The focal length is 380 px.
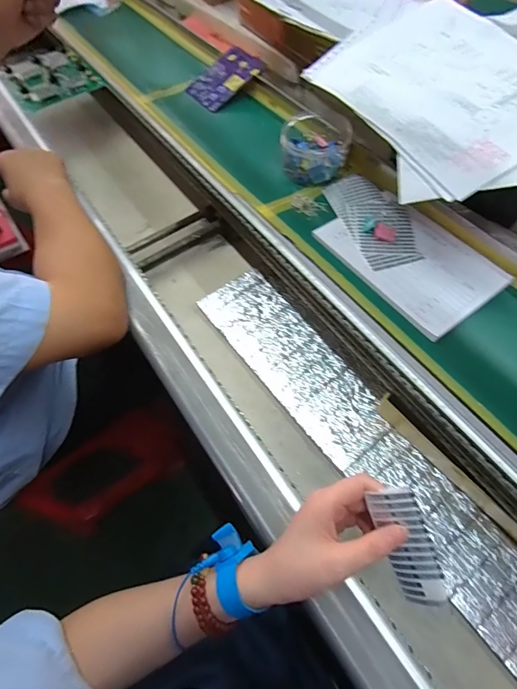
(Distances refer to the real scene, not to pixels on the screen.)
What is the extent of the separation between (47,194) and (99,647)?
501mm

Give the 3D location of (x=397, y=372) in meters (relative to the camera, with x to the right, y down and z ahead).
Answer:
(0.153, 0.031, 0.415)

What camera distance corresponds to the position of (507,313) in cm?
43.9

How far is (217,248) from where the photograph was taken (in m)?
0.65

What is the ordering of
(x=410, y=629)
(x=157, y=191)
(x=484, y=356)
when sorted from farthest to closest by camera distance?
(x=157, y=191) → (x=484, y=356) → (x=410, y=629)

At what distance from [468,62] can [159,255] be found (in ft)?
1.58

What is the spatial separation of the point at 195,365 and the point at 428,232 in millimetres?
343

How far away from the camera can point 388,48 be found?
0.49 meters

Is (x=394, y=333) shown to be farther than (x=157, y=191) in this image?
No

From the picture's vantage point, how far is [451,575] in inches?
15.72

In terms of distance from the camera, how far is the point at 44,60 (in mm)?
760

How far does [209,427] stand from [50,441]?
353 millimetres

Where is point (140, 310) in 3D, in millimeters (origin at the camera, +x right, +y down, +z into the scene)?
(-140, -40, 443)

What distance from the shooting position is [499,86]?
1.404 feet

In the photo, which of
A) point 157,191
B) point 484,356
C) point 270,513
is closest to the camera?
point 270,513

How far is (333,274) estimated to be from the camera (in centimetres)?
46.6

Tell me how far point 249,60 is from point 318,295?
494 millimetres

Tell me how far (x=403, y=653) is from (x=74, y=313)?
412 mm

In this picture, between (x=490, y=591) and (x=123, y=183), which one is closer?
(x=490, y=591)

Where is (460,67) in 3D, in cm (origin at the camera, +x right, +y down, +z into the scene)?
(24.3, -33.3, 45.0)

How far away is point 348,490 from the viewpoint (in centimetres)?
28.3

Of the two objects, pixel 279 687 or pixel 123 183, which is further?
pixel 123 183

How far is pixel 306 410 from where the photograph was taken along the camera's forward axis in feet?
1.63
